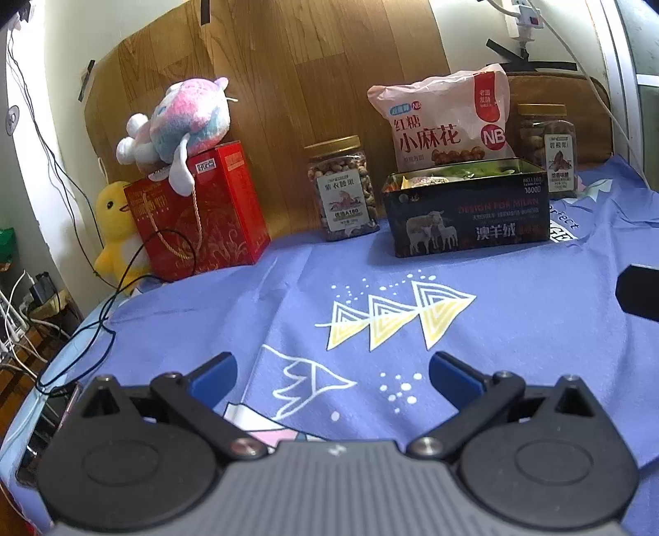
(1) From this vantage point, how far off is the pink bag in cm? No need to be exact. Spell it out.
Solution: forty-one centimetres
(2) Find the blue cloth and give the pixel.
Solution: (514, 313)
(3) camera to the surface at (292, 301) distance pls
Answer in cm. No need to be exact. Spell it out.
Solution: thirty-three centimetres
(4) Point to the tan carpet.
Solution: can't see any tan carpet
